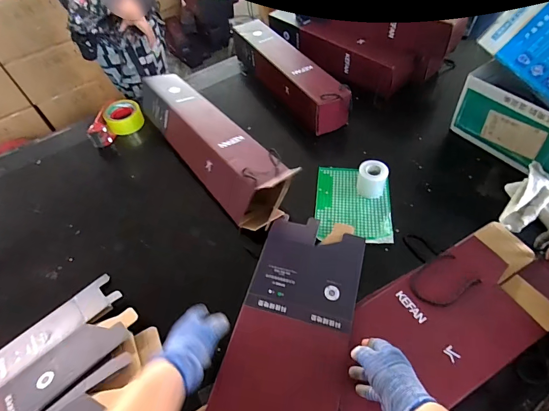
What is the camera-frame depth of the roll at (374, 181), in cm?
79.3
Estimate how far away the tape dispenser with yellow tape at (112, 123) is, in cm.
98.9
